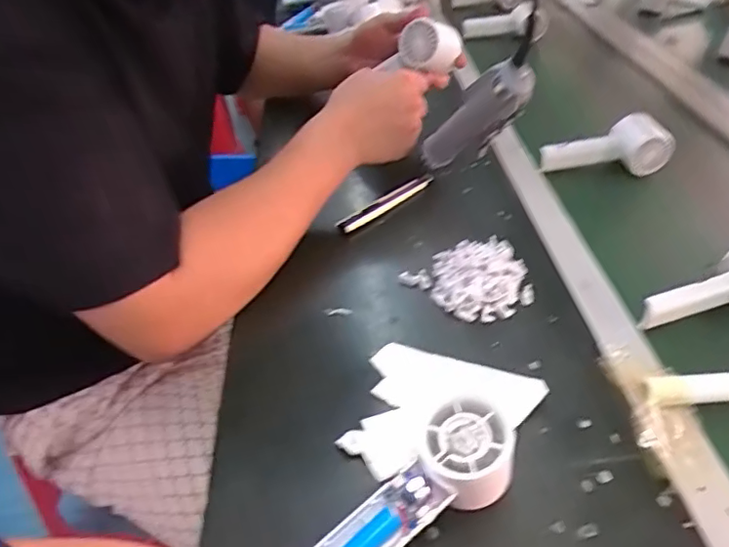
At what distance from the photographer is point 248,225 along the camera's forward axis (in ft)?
1.626

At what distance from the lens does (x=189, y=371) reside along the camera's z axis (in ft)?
2.272

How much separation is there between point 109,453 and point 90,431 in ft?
0.101

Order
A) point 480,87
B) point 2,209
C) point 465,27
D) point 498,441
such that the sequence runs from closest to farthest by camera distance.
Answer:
point 498,441
point 2,209
point 480,87
point 465,27

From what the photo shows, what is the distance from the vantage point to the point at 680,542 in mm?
329

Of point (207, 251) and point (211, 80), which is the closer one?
point (207, 251)

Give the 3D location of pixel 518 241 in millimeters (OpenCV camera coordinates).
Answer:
(153, -32, 550)

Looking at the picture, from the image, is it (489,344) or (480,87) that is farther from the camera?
(480,87)

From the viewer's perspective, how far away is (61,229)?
1.442 ft

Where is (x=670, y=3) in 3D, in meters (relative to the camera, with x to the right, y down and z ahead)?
(0.727, -0.641, 1.288)

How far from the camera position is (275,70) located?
35.52 inches

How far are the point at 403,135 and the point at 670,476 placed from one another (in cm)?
39.4

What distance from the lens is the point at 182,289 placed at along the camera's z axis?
17.61 inches

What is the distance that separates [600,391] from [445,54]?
0.448 m

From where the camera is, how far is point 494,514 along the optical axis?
0.354 metres

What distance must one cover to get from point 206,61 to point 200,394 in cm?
36.1

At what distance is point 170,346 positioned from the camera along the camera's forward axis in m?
0.467

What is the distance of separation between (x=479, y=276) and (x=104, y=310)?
1.003 ft

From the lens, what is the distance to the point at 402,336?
0.470 meters

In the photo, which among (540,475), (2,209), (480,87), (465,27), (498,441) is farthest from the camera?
(465,27)

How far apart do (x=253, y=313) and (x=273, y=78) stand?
53.3 cm

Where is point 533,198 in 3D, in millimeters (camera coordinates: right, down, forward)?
(182, -81, 597)

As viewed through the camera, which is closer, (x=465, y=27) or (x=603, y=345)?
(x=603, y=345)
